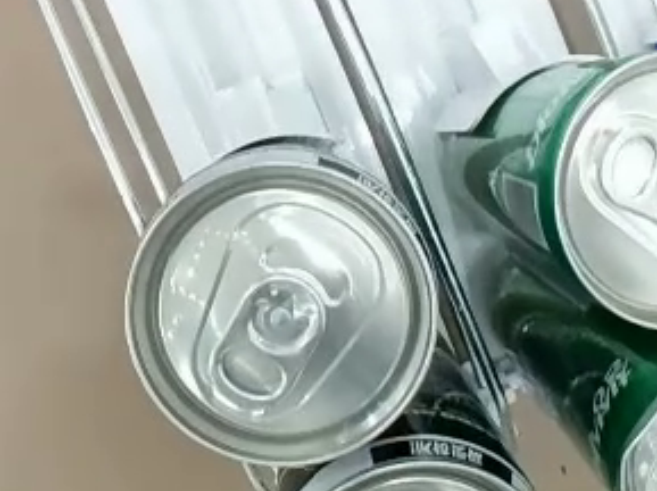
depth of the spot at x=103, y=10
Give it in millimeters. 269
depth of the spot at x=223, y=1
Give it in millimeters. 264
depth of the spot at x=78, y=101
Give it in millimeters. 276
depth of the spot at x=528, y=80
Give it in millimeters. 200
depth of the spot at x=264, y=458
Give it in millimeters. 142
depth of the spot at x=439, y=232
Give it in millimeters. 276
